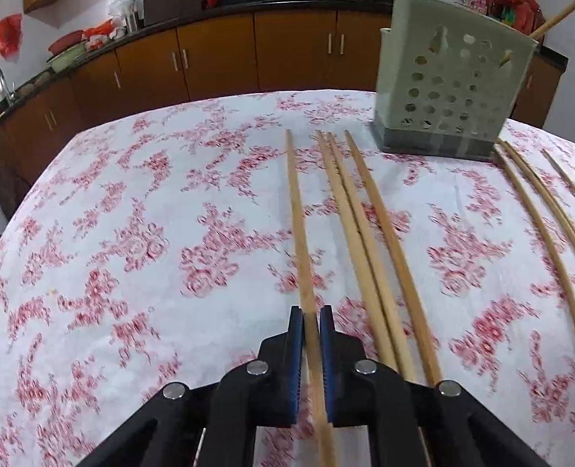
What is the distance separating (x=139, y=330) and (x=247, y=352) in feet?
0.21

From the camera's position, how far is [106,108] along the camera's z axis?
1222 mm

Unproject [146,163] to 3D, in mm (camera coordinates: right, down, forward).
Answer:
(-140, -70, 236)

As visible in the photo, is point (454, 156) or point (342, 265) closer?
point (342, 265)

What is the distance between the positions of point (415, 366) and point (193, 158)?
9.13 inches

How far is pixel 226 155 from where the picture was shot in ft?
0.75

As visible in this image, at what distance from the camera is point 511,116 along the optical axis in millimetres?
1167

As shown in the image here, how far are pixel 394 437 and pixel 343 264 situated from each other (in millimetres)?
107

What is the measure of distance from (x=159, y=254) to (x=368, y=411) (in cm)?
14.9

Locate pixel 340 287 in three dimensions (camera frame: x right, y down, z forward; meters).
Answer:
(0.028, 0.028, 0.139)

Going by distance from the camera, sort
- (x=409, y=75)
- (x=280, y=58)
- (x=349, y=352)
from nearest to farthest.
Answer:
1. (x=349, y=352)
2. (x=409, y=75)
3. (x=280, y=58)

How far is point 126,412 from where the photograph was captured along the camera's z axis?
0.315 feet

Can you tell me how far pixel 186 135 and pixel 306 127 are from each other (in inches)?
4.91

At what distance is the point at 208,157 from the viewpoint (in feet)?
0.75

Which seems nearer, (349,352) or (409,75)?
(349,352)

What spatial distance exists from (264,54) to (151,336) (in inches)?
52.56

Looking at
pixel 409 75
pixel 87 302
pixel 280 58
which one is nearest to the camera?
pixel 87 302

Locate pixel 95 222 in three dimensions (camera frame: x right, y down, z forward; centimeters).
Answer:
(-16.3, -1.2, 18.7)

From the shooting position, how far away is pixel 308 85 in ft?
4.03

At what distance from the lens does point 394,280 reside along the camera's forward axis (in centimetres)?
13.9

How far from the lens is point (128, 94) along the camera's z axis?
1.18m

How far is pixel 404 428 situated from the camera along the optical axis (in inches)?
1.92

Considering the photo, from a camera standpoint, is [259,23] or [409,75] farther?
[259,23]
